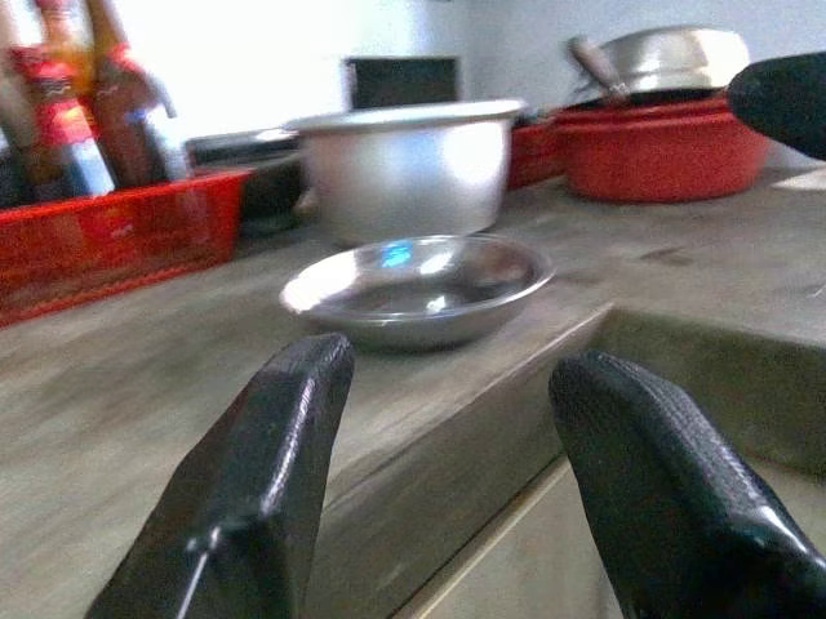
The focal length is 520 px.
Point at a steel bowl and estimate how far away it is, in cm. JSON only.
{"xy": [420, 293], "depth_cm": 36.5}
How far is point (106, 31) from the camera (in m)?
0.437
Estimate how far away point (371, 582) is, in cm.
21.5
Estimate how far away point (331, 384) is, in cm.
8.6
